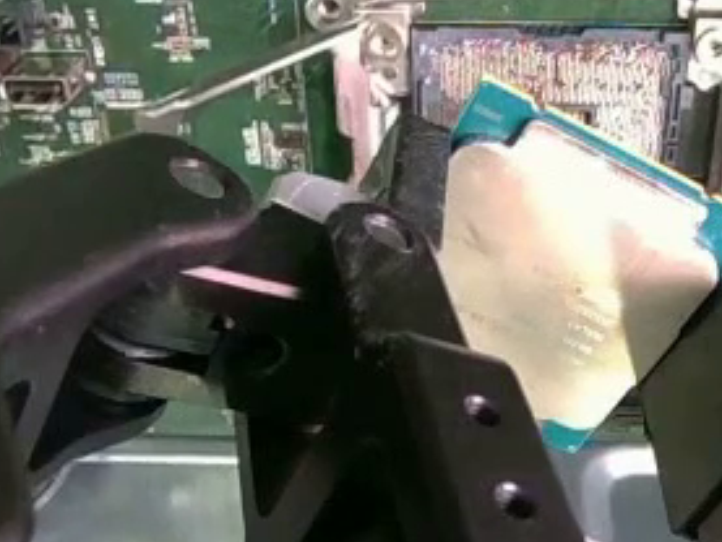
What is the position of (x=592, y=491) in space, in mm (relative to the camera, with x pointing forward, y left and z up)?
(264, -61, -58)

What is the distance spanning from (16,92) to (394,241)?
13.9 cm

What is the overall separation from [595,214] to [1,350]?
82 millimetres

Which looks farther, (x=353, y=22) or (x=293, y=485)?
(x=353, y=22)

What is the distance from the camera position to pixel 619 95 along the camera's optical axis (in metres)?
0.223

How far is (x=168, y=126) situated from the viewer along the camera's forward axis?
242 millimetres

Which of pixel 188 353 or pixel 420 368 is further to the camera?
pixel 188 353

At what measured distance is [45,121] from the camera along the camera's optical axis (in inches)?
9.68

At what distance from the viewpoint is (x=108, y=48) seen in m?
0.234

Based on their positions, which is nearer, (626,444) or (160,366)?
(160,366)

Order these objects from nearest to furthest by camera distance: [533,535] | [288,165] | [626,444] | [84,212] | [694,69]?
[533,535]
[84,212]
[694,69]
[288,165]
[626,444]

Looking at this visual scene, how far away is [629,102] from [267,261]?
5.25 inches

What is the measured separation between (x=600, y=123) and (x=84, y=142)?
0.388ft

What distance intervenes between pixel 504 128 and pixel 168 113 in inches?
4.75

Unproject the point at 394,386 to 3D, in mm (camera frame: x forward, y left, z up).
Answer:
(89, -3, -10)

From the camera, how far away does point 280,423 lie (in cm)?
11.5

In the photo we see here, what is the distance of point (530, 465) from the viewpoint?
0.271 ft

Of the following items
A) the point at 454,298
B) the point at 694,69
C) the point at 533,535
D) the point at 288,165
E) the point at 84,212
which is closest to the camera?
the point at 533,535

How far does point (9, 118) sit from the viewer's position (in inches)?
9.70

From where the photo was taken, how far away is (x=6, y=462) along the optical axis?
0.232ft

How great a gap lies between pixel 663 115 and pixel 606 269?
96mm

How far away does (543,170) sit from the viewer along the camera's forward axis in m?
0.135

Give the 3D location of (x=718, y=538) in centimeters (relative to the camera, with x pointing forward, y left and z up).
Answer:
(11.1, -4.0, -3.0)
